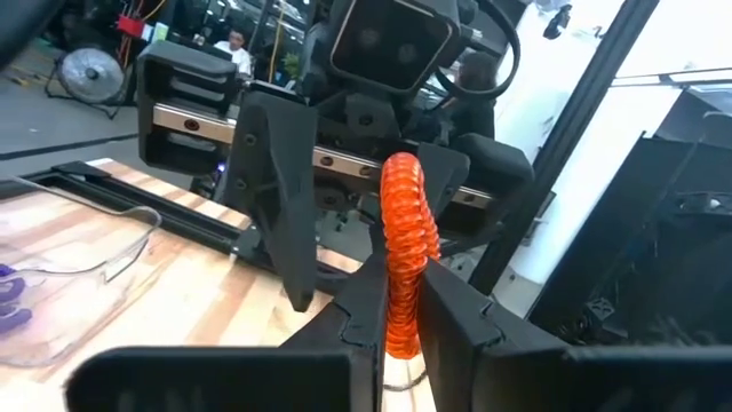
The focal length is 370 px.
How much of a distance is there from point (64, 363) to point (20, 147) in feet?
9.592

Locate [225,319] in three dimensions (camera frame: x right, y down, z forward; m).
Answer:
(-0.187, 0.145, 0.484)

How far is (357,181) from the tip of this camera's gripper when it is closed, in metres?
0.090

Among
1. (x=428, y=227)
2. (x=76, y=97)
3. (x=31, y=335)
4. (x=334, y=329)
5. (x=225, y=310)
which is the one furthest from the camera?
(x=76, y=97)

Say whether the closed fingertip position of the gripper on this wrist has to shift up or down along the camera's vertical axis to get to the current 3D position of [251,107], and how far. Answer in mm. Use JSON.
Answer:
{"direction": "up", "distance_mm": 58}

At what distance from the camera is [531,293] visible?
4071 mm

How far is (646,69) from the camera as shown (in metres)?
3.524

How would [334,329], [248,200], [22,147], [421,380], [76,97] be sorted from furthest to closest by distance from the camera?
[76,97]
[22,147]
[421,380]
[248,200]
[334,329]

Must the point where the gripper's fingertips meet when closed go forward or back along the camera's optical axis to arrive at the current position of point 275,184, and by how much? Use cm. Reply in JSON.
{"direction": "forward", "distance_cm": 4.4}

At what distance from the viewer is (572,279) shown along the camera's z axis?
2.797 m

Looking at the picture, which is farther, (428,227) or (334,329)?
(428,227)

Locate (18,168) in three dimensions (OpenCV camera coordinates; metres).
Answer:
(-2.077, -0.242, 2.178)

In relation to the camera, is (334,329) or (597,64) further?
(597,64)

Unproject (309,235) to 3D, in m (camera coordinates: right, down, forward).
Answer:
(-0.021, 0.009, 0.130)

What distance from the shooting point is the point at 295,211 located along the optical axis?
0.437 ft

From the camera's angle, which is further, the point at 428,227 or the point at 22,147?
the point at 22,147

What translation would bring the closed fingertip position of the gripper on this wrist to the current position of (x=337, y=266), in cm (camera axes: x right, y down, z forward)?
(-7.2, 9.6, 64.5)

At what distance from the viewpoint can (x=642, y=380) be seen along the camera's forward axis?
3.6 centimetres

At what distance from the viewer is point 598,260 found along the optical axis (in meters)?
2.610

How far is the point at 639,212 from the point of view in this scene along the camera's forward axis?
2.420 m

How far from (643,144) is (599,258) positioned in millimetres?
905

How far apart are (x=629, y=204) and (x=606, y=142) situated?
4.719ft

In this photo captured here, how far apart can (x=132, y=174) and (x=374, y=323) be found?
832 millimetres

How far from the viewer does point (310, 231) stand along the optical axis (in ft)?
0.431

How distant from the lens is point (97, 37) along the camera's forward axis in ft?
12.759

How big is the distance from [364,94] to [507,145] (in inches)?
3.21

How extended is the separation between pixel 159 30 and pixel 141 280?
4.396 meters
